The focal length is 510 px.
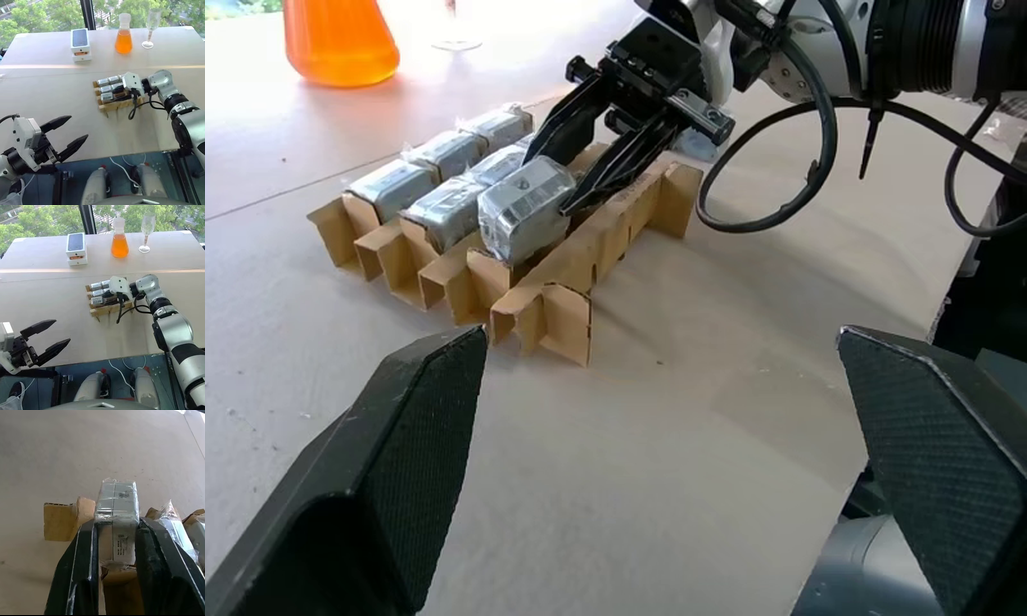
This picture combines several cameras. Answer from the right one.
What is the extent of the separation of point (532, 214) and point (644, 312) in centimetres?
8.6

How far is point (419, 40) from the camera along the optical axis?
1.853 ft

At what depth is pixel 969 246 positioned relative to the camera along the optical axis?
0.375 meters

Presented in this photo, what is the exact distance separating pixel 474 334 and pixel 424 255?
0.620ft

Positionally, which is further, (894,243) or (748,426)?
(894,243)

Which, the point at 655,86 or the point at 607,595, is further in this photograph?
the point at 655,86

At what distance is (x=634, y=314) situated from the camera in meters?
0.282

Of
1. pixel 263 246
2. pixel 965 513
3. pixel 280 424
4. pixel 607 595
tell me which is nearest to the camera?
pixel 965 513

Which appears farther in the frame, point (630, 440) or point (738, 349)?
point (738, 349)

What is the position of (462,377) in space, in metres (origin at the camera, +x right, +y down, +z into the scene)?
(-0.027, 0.012, 0.088)

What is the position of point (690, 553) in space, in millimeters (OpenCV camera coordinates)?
(27, 92, 188)

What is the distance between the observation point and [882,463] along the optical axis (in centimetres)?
8.5

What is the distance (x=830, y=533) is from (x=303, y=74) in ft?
1.801

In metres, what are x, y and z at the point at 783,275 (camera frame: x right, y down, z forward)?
(0.106, -0.022, 0.325)

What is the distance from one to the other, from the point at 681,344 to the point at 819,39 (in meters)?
0.175

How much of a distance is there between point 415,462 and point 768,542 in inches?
6.57

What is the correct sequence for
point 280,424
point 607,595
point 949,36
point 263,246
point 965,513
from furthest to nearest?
point 263,246 → point 949,36 → point 280,424 → point 607,595 → point 965,513

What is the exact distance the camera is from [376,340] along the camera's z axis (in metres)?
0.245

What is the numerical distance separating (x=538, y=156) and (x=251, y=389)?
6.94 inches

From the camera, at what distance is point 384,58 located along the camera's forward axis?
0.469 metres

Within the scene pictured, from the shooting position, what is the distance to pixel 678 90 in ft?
0.851

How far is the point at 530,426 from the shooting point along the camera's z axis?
0.723 ft

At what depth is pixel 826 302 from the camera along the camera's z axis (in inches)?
12.16
